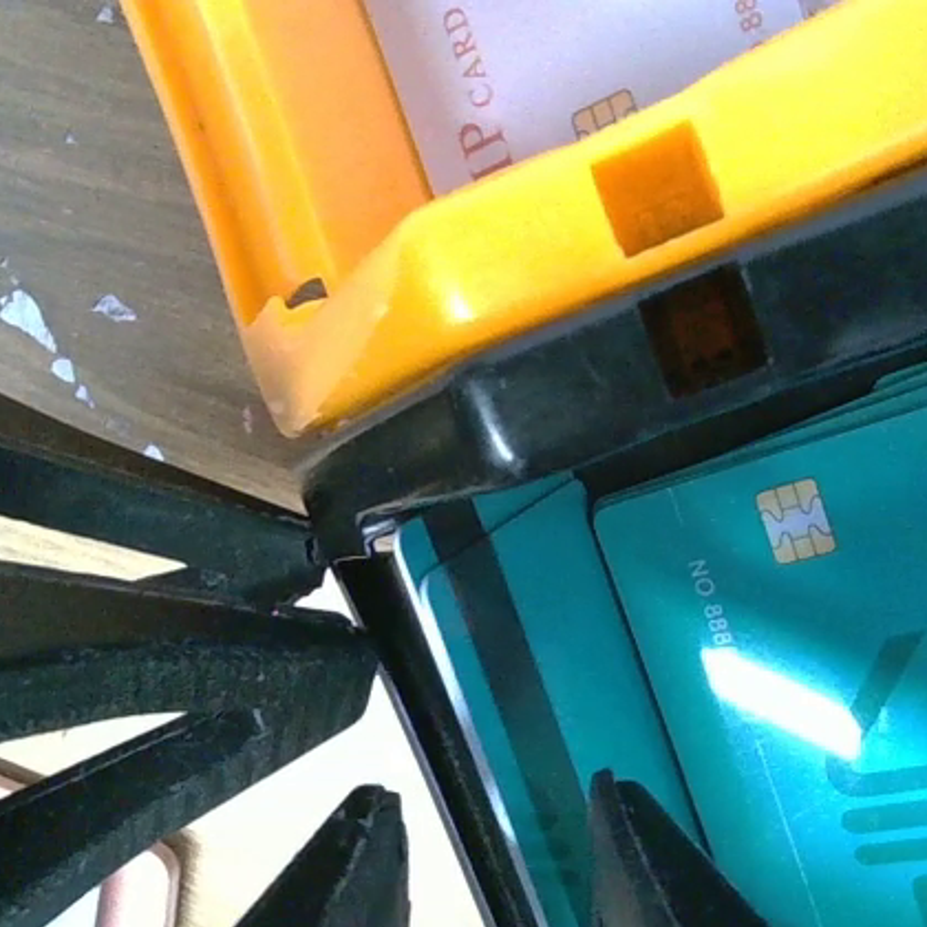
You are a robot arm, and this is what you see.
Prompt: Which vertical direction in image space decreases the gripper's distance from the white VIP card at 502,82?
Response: up

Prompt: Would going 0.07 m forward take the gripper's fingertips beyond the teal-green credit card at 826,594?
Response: Yep.

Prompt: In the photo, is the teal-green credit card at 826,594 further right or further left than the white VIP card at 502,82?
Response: right

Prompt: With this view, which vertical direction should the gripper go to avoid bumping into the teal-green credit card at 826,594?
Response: down

